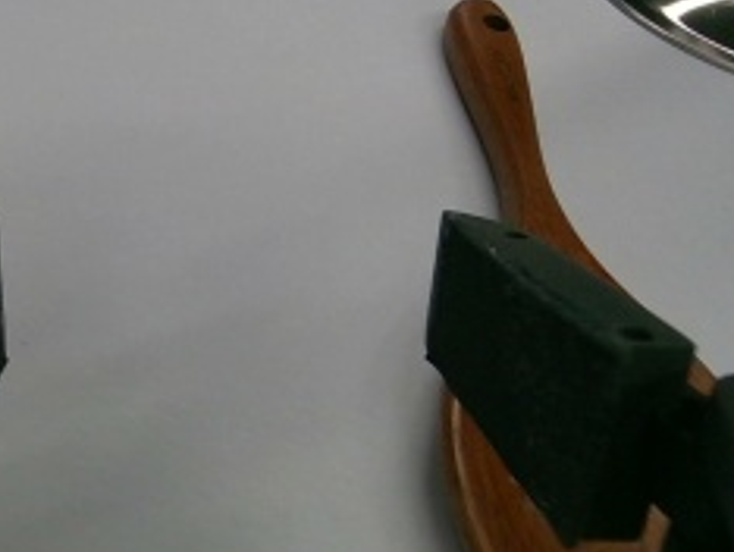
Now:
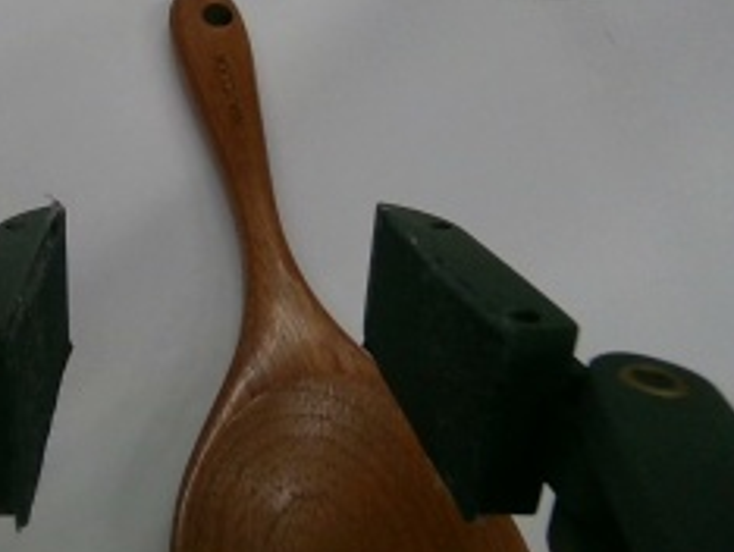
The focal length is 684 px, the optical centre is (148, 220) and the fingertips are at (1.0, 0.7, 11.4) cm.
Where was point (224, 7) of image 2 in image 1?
[502, 19]
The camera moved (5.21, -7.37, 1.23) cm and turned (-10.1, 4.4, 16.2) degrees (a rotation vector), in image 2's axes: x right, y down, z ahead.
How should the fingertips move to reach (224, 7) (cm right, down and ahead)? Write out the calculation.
Match in image 1: (502, 19)
Lens distortion: small
With the camera's turn undone = (502, 19) rotated by (10.1, -4.4, -16.2) degrees = (375, -201)
Parallax in y = -201 - 7 = -208 px
Pixels from centre = -201 - 220 = -421 px
Depth = (focal length * move down - pixels from centre * move ahead) / parallax = (684 * (-7.37) - (-421) * 1.23) / (-208) = (-5041.08 - (-517.83)) / (-208) = -4523.25 / (-208) = 21.7 cm
Right of the camera = (x - centre x) * depth / focal length = (224 - 148) * 21.7 / 684 = 2.4 cm
Down from the camera = (y - centre y) * depth / focal length = (7 - 220) * 21.7 / 684 = -6.8 cm
Offset = (right, down, depth) - fingertips = (2.4, -6.8, 21.7) - (1.0, 0.7, 11.4) = (1.4, -7.5, 10.3) cm
If I closed now, would that point be between the fingertips? no
